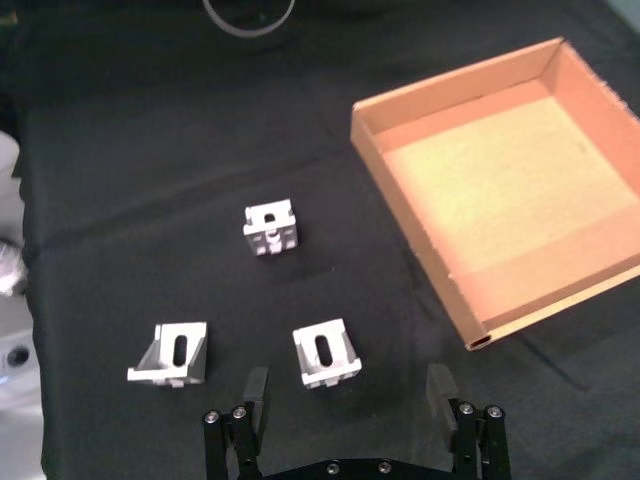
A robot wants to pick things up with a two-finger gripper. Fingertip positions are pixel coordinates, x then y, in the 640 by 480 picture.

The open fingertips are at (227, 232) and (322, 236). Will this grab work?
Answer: Yes

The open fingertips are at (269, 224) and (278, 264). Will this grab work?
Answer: Yes

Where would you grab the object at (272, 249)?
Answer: [[241, 270], [307, 218]]

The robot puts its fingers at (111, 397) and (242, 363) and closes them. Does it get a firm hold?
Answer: Yes

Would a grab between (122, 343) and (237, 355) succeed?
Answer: Yes

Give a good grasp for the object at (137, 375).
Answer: [[135, 354], [220, 349]]

